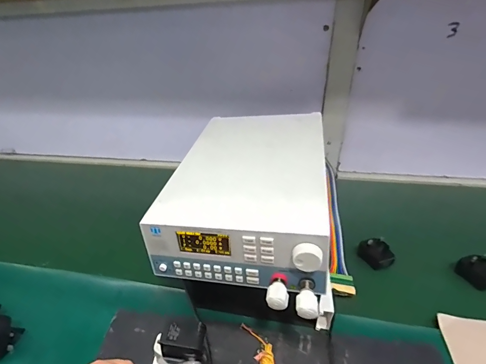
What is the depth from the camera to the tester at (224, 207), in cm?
49.7
